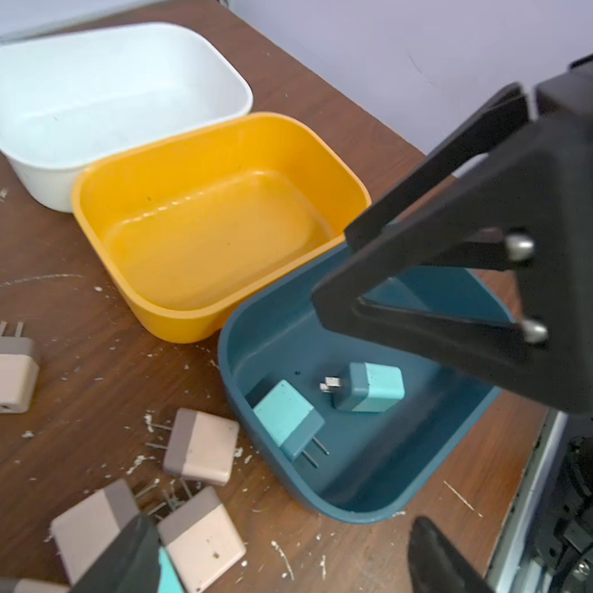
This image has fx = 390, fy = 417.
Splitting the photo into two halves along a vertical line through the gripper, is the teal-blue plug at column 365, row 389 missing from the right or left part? left
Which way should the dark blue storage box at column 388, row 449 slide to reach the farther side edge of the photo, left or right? left
